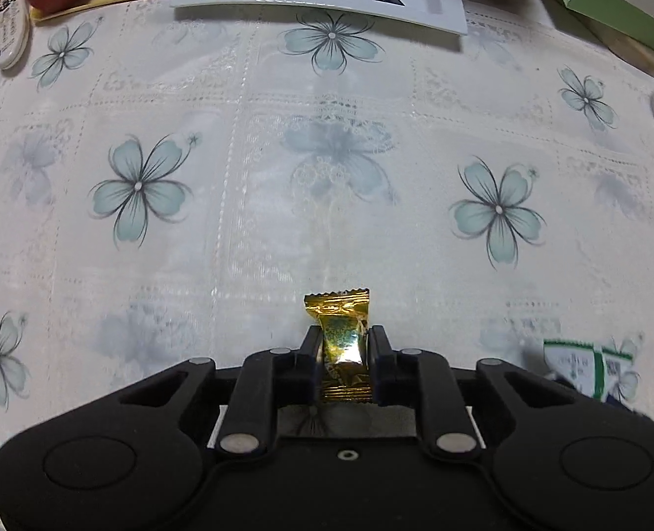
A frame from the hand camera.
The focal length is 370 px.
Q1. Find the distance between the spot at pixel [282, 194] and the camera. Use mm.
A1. About 228 mm.

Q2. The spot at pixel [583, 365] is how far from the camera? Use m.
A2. The depth is 0.172 m.

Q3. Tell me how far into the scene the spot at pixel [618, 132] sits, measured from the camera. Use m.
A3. Roughly 0.266 m from the viewpoint.

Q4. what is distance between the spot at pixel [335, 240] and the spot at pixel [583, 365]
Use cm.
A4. approx 17.1 cm

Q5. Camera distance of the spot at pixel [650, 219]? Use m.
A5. Roughly 0.254 m from the viewpoint.

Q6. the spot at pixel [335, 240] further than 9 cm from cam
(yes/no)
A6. Yes

